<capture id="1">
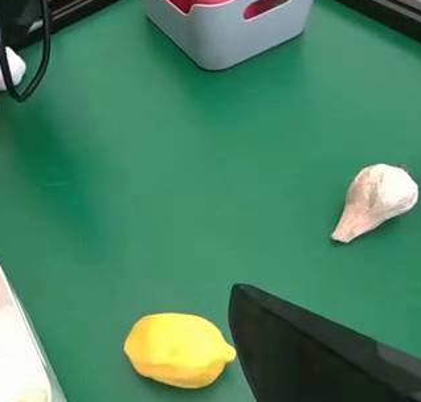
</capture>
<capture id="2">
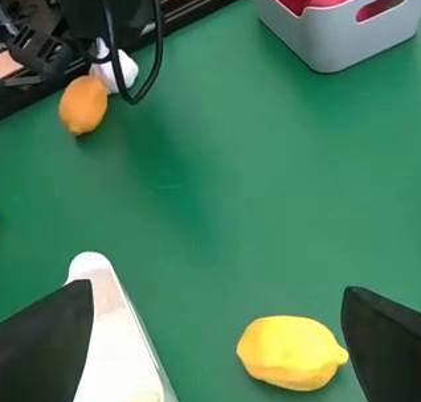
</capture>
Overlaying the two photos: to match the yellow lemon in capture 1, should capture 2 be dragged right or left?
left
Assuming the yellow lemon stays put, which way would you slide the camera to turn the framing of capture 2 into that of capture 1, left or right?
right
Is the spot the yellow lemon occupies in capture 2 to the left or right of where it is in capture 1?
right
